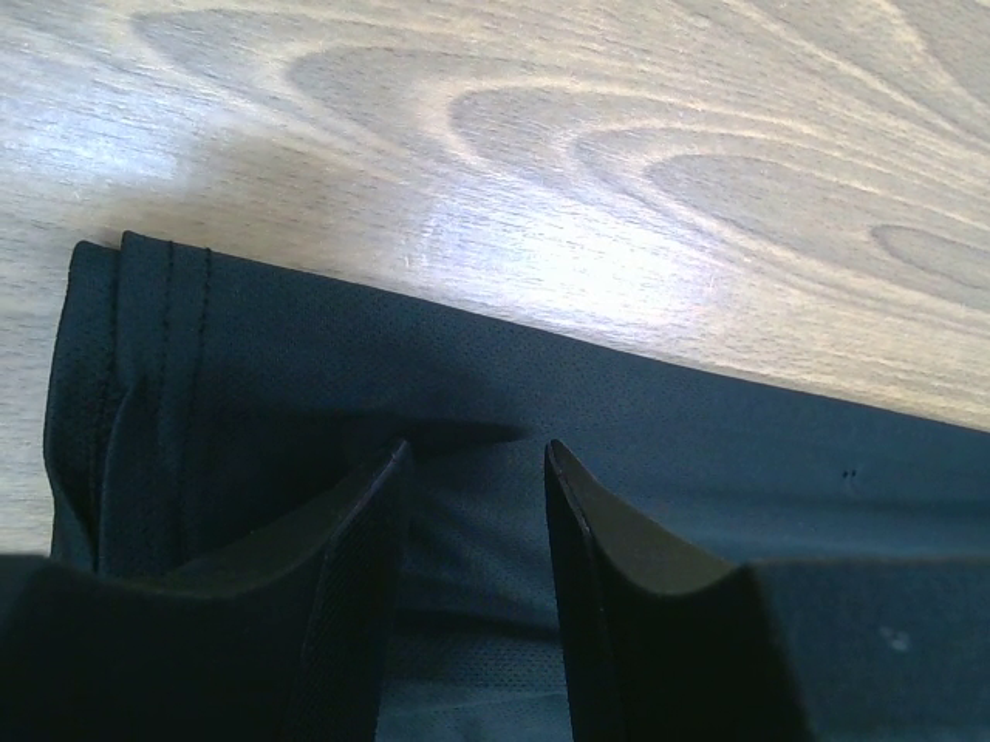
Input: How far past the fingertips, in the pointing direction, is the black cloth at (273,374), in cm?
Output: 0.5 centimeters
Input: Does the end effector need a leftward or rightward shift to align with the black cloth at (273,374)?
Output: left
